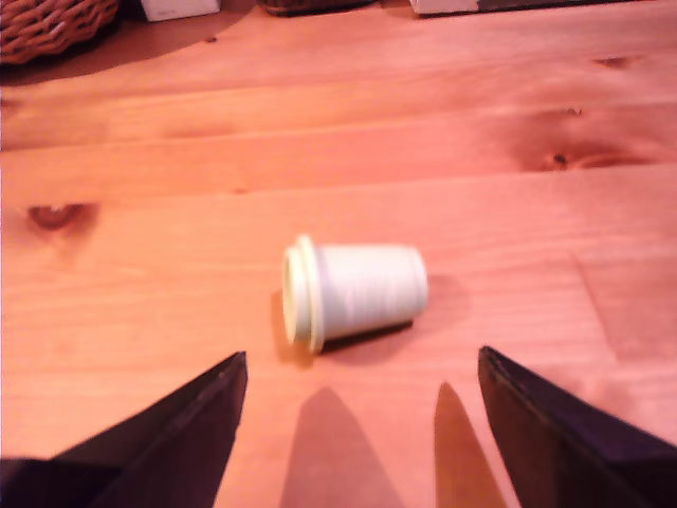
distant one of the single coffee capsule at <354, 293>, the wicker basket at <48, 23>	the wicker basket
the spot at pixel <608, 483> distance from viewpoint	7 centimeters
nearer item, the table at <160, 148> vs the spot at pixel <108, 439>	the spot at pixel <108, 439>
